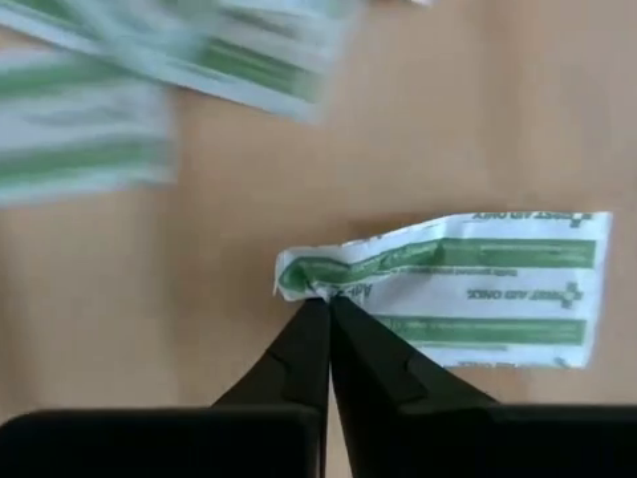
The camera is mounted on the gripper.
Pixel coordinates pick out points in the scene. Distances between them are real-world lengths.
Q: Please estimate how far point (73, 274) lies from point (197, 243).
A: roughly 0.033 meters
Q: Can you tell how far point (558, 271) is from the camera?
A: Somewhere near 0.111 meters.
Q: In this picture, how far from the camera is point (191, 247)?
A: Roughly 0.106 meters from the viewpoint.
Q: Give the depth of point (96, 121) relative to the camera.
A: About 0.097 meters from the camera.
